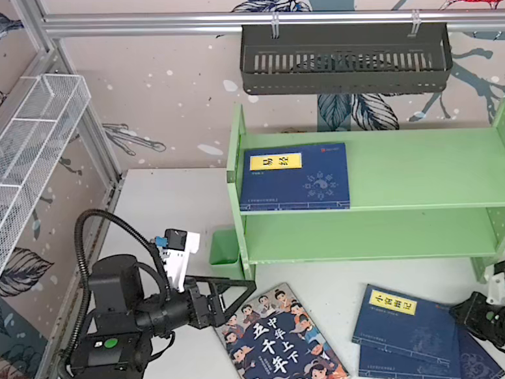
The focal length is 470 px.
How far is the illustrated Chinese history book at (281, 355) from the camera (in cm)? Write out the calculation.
Edge pixels: (239, 378), (323, 332)
Real span: about 17.6 cm
Span in pixels = sqrt((323 - 239)^2 + (378 - 332)^2) = 96 px
Distance = focal length * real span / span in pixels = 470 * 17.6 / 96 = 86.2 cm
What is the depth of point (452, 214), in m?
0.977
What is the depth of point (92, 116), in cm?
111.7
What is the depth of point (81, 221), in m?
0.615
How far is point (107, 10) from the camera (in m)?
0.950
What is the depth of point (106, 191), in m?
1.249
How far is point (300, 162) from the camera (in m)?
0.838
